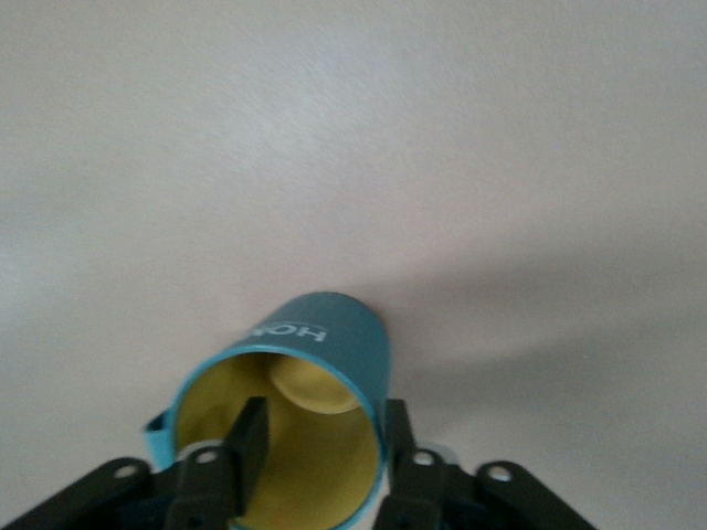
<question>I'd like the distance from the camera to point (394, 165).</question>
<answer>Depth: 224 millimetres.</answer>
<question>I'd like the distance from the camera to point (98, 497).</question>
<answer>Depth: 99 millimetres.</answer>
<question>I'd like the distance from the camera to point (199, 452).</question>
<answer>Depth: 119 millimetres.</answer>
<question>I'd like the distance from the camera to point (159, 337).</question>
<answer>Depth: 259 millimetres.</answer>
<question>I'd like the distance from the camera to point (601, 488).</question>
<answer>Depth: 239 millimetres.</answer>
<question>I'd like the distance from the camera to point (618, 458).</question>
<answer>Depth: 235 millimetres.</answer>
